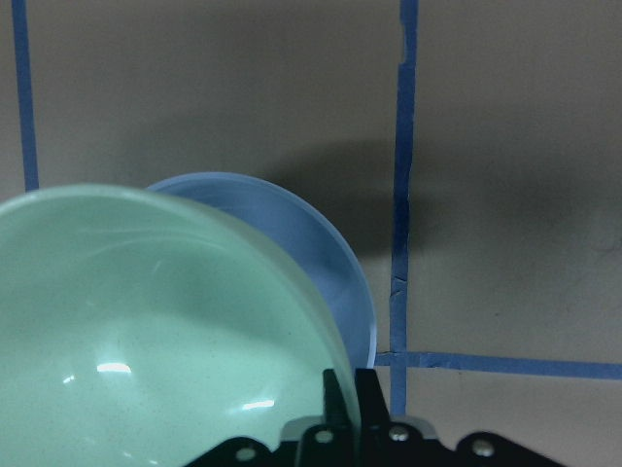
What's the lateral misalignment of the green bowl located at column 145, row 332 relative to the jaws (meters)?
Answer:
Best guess: 0.083 m left.
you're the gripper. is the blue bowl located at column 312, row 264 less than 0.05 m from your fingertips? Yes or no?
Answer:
no
